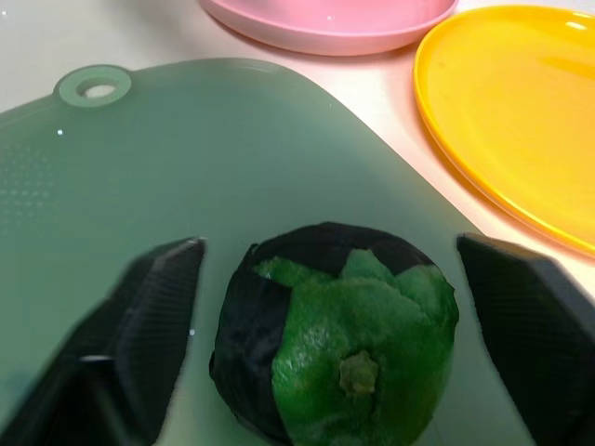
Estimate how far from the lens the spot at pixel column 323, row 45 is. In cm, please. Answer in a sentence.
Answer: The spot at pixel column 323, row 45 sits 21.2 cm from the camera.
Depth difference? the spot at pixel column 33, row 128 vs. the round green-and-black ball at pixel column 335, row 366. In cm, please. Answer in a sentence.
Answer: Seen from the camera, the spot at pixel column 33, row 128 lies further off than the round green-and-black ball at pixel column 335, row 366 by about 9.5 cm.
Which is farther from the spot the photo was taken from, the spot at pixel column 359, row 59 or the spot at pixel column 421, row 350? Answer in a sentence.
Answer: When the spot at pixel column 359, row 59 and the spot at pixel column 421, row 350 are compared by camera distance, the farther is the spot at pixel column 359, row 59.
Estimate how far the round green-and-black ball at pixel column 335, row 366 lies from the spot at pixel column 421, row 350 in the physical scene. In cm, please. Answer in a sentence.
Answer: Measured point to point, the spot at pixel column 421, row 350 and the round green-and-black ball at pixel column 335, row 366 are 2.0 cm apart.
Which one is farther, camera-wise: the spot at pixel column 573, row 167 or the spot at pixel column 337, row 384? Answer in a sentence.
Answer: In this photo, of the spot at pixel column 573, row 167 and the spot at pixel column 337, row 384, the more distant one is the spot at pixel column 573, row 167.
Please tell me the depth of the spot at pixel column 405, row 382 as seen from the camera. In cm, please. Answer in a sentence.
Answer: From the lens, the spot at pixel column 405, row 382 is about 7.8 cm away.
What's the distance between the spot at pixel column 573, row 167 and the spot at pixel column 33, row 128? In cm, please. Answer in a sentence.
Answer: distance from the spot at pixel column 573, row 167 to the spot at pixel column 33, row 128 is roughly 26.5 cm
